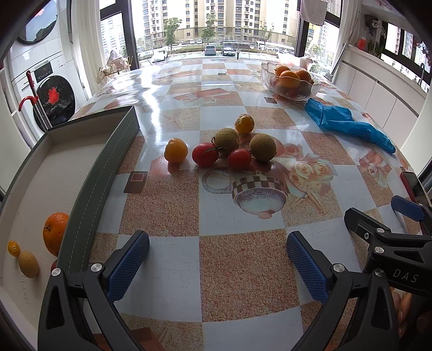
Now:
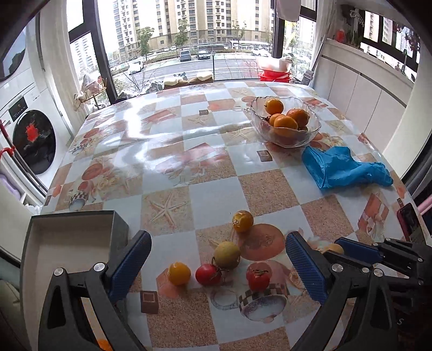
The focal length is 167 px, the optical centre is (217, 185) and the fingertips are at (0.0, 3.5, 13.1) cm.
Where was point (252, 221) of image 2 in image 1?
[252, 126]
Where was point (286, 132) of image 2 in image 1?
[290, 84]
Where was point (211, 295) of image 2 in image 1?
[203, 177]
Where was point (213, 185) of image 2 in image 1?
[222, 108]
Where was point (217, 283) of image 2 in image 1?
[213, 165]
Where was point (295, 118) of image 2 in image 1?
[298, 74]
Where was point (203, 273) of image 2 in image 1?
[200, 146]
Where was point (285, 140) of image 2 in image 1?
[289, 91]
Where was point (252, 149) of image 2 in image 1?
[260, 95]
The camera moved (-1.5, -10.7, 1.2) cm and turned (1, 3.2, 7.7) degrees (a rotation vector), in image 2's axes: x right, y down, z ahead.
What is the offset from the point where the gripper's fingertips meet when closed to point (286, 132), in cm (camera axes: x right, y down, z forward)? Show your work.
In image 1: (290, 84)
Lens distortion: too large to triangulate
Estimated depth ≈ 21.9 cm
Right of the camera ≈ 9.9 cm
Down from the camera ≈ -7.5 cm
Offset = (right, down, depth) - fingertips = (9.9, -7.5, 21.9) - (0.0, 3.5, 13.1) = (9.9, -11.0, 8.8) cm
Would closing now pinch that exact spot? no
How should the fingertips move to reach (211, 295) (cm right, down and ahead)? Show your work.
In image 1: (203, 177)
Lens distortion: too large to triangulate
Estimated depth ≈ 13.4 cm
Right of the camera ≈ -0.6 cm
Down from the camera ≈ 10.6 cm
Offset = (right, down, depth) - fingertips = (-0.6, 10.6, 13.4) - (0.0, 3.5, 13.1) = (-0.6, 7.1, 0.3) cm
Would closing now pinch that exact spot? no
